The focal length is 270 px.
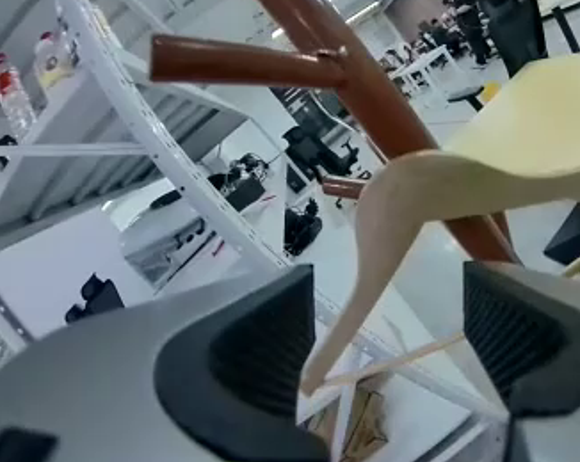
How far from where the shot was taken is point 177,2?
209.9cm

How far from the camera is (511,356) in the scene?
0.063m

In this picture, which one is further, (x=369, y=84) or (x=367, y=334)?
(x=367, y=334)

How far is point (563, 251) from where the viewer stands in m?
0.850

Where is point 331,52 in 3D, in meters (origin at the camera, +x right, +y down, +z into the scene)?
(0.016, -0.090, 0.118)

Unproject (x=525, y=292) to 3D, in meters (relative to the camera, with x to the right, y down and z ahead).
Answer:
(0.059, 0.021, 0.055)

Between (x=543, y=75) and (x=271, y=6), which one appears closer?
(x=271, y=6)

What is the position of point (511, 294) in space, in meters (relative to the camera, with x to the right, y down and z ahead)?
(0.056, 0.022, 0.058)

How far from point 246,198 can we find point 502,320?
2.735 feet

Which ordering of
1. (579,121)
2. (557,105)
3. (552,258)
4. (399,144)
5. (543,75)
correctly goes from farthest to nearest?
(552,258), (543,75), (557,105), (579,121), (399,144)

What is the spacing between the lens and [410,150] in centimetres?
13.9

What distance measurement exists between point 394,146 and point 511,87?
1029 millimetres

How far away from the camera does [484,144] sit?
63.3 cm

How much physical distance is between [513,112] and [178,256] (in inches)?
48.85

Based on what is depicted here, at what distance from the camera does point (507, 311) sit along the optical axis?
6.1cm

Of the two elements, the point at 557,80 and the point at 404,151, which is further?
the point at 557,80

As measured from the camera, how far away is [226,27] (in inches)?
121.38

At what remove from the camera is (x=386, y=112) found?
13.1 centimetres

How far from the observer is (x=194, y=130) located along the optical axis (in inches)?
49.53

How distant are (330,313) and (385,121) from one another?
0.406m

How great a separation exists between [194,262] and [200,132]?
71.7 centimetres

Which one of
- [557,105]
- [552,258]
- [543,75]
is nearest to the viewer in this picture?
[557,105]

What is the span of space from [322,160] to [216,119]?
172.3cm
